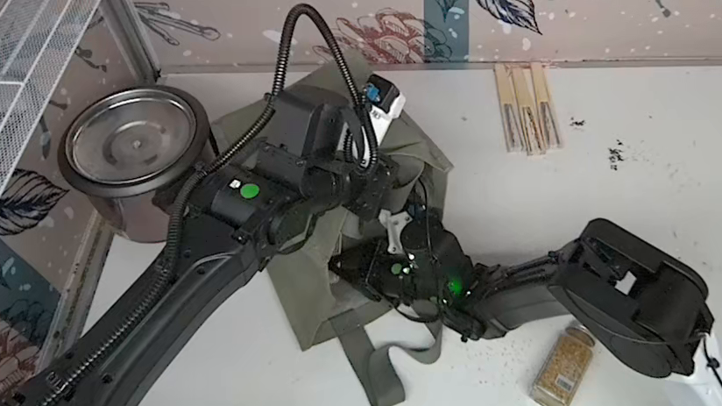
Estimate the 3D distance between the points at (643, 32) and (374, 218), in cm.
78.5
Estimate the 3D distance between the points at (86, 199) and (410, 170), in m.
0.480
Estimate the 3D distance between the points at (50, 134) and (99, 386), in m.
0.670
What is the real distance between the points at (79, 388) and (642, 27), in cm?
109.3
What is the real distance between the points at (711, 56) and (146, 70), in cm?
111.6
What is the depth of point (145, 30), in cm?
120.9
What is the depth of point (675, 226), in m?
1.010
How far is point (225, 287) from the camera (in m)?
0.503
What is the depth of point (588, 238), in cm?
62.2
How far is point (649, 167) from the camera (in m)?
1.084
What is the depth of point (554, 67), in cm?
123.8
